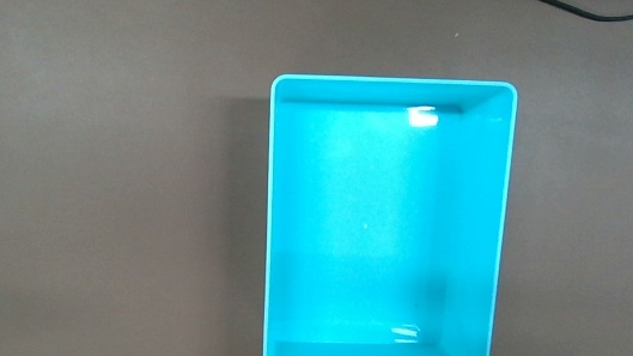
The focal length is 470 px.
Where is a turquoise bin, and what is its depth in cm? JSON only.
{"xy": [390, 168], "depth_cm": 54.3}
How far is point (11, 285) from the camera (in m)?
0.565
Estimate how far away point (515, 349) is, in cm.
58.1
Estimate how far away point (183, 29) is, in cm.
51.5
